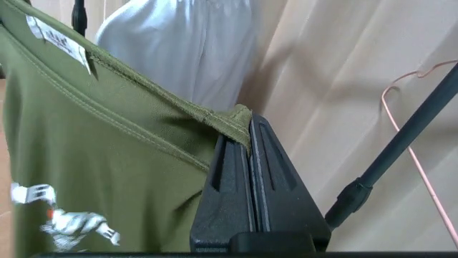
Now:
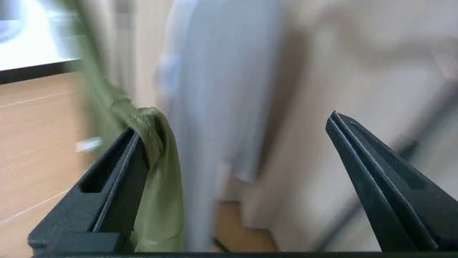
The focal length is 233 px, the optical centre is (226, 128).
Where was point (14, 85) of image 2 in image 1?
out of view
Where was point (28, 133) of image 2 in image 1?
out of view
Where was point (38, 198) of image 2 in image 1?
out of view
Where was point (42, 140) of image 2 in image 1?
out of view
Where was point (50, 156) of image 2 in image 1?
out of view
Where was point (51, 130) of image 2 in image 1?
out of view
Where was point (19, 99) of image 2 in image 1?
out of view
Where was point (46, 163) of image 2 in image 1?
out of view
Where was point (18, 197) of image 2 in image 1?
out of view
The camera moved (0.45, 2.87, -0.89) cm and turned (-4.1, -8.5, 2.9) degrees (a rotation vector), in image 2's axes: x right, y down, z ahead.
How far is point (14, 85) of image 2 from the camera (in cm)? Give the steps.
Match in image 1: out of view, so can't triangulate
Estimated depth ≈ 145.0 cm
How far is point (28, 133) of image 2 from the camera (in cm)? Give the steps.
Match in image 1: out of view, so can't triangulate
Estimated depth ≈ 119.6 cm
